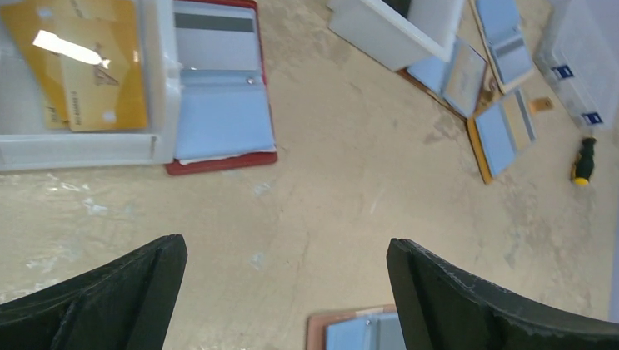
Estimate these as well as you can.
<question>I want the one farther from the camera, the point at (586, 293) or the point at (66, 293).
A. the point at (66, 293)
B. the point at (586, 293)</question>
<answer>B</answer>
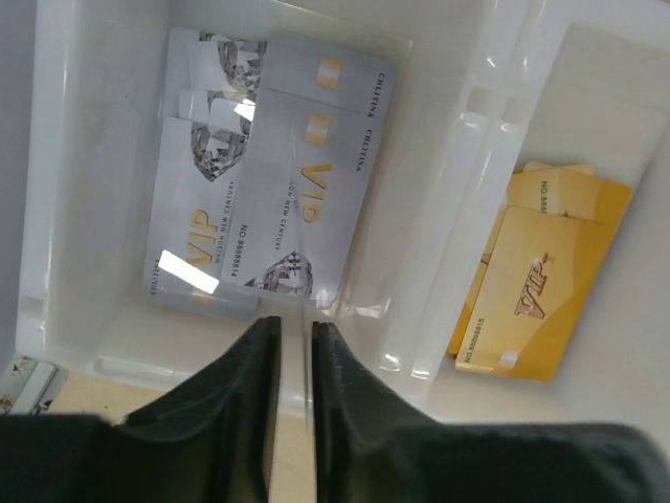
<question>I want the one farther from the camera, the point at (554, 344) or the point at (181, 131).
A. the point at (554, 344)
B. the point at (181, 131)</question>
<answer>A</answer>
